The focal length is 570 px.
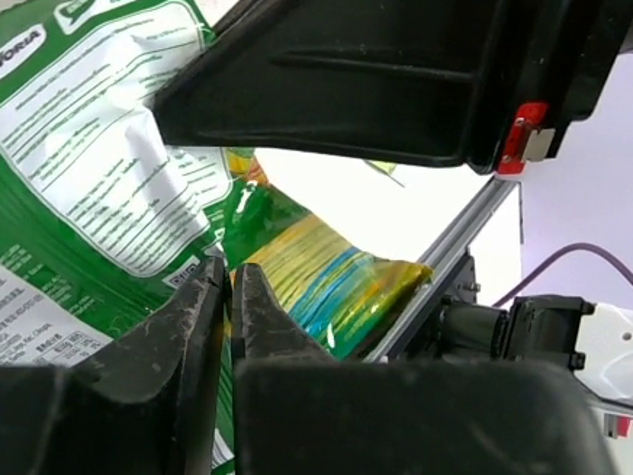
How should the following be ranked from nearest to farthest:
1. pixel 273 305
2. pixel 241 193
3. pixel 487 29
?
pixel 273 305, pixel 487 29, pixel 241 193

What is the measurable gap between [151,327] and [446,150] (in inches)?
3.67

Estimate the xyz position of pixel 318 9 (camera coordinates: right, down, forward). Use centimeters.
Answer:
(0.0, -5.4, 13.3)

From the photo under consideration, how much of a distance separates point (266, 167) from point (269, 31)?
8.16 inches

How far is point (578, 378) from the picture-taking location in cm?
47.7

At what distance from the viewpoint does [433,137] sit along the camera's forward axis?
153 millimetres

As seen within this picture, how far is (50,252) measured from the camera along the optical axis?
5.35 inches

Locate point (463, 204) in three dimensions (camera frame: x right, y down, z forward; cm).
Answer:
(15.7, -3.7, 63.6)

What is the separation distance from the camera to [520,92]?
138 millimetres

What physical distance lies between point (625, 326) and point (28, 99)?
47.2 cm

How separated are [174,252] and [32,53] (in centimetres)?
6.0

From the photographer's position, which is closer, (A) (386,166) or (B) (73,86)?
(B) (73,86)

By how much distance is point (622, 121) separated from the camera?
69.0cm

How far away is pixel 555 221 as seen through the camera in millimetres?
791

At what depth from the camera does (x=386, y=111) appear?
150 millimetres

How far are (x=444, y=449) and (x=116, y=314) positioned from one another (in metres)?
0.13

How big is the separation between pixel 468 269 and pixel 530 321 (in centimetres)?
13.6

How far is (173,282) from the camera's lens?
151 mm

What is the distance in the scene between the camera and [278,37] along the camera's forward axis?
135 mm

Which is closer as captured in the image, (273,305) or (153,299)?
(273,305)

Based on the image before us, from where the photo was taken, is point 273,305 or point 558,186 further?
point 558,186

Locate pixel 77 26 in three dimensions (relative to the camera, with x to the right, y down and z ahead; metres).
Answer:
(-0.056, -0.049, 0.126)

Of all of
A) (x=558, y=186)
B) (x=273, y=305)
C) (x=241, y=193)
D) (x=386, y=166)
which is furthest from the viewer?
(x=558, y=186)
